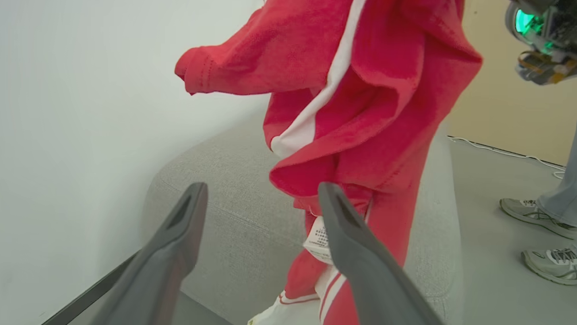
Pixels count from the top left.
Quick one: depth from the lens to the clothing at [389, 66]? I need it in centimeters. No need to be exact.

16 cm

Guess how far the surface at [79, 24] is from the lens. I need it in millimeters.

379 mm

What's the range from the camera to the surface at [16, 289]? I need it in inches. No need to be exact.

16 in

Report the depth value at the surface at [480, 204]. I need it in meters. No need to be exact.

1.23 m

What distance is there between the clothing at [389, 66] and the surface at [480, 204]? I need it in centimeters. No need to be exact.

135 cm

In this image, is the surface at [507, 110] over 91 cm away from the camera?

yes

